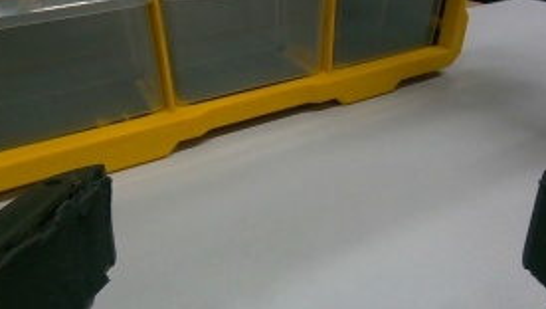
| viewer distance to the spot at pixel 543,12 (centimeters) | 55 |
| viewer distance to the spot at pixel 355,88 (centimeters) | 33 |
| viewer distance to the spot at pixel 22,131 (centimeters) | 24 |
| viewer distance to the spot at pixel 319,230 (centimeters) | 22 |
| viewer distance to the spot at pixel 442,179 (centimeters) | 25 |
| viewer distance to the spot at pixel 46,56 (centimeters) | 23 |
